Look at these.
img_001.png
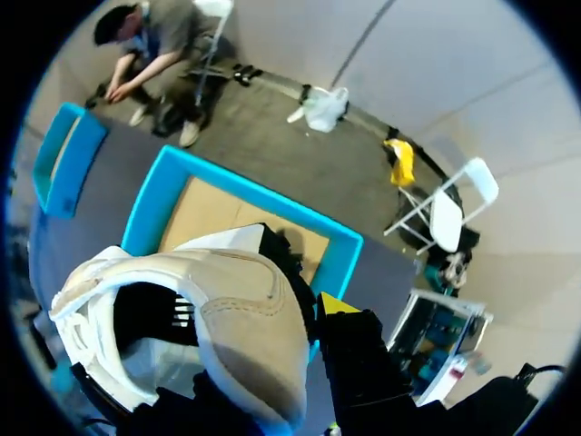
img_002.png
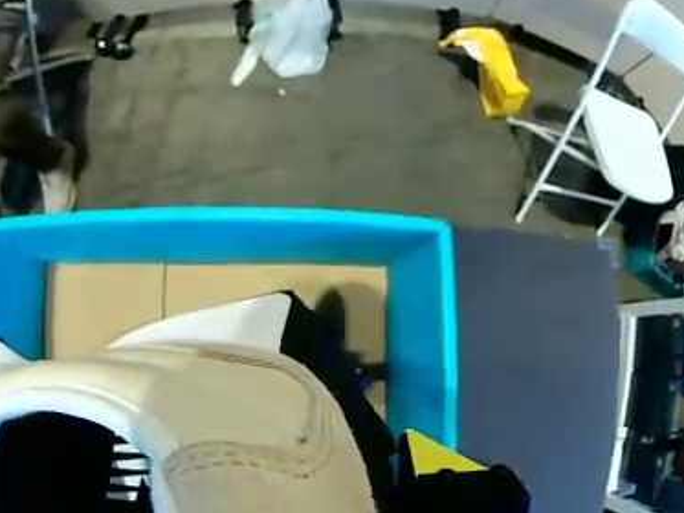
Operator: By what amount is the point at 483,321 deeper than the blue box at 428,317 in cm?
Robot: 12.7 centimetres
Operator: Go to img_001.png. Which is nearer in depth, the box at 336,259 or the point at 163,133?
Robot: the box at 336,259
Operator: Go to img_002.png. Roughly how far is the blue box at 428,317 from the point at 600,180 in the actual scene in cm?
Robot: 161.1 centimetres
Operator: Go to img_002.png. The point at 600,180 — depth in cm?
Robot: 139.9 centimetres
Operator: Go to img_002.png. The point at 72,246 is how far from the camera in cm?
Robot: 25.9 centimetres
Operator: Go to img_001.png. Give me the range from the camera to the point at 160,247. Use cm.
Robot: 34.2 centimetres
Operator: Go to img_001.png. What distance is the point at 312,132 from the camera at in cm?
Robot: 130.3 centimetres
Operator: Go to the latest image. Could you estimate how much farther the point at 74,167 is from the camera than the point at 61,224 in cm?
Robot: 89.2 centimetres
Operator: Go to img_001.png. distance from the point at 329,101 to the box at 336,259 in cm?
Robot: 117.9 centimetres
